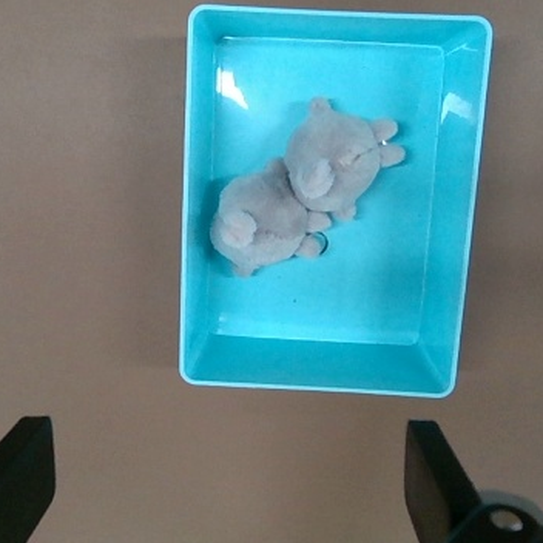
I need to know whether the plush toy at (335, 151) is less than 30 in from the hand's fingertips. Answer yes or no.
Yes.
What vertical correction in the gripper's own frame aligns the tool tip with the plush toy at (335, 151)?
Up by 3.8 in.
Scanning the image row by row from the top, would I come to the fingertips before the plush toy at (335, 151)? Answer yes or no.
No.
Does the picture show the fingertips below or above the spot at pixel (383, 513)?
Above.
